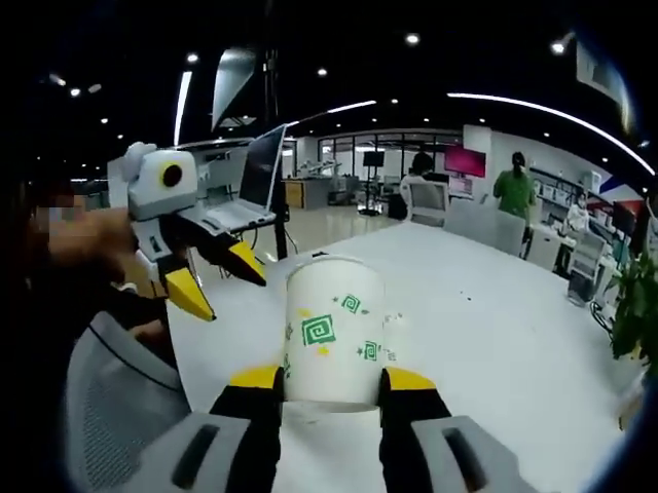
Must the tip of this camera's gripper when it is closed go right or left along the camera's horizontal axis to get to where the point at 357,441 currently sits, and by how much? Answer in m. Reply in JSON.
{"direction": "right", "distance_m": 0.022}

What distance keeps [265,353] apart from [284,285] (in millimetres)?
240

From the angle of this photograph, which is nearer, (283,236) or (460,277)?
(460,277)

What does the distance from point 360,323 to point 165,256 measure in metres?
0.165

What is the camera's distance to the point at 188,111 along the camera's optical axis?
2.785 m

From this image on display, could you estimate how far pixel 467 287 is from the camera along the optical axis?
0.513m

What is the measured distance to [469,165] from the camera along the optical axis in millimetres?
2203

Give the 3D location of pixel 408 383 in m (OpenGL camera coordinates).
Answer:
(0.037, -0.056, -0.085)

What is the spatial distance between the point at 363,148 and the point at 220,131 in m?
3.949

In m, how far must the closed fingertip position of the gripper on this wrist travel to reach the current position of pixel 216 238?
0.153

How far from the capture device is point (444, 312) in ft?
1.379

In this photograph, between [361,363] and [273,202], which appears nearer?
[361,363]

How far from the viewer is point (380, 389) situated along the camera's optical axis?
0.092 metres

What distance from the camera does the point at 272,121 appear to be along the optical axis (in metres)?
0.548

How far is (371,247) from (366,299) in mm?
675

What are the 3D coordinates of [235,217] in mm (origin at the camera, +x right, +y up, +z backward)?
(-261, 132, -555)

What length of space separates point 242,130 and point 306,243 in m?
4.413

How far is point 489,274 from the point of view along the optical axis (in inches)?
22.82

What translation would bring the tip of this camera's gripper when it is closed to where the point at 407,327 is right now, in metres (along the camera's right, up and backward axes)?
(0.112, -0.044, -0.190)

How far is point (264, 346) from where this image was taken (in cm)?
33.9

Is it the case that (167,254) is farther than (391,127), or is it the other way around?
(391,127)

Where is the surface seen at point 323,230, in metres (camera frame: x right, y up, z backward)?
(-0.098, 0.529, -3.372)

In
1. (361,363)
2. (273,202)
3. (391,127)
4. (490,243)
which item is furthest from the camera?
(391,127)

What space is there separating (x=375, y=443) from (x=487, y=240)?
3.362 ft

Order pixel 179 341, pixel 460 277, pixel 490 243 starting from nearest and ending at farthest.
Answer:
1. pixel 179 341
2. pixel 460 277
3. pixel 490 243

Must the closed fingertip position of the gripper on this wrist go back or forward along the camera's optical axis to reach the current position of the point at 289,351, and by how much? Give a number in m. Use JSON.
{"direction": "back", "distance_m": 0.025}

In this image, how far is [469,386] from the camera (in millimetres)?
244
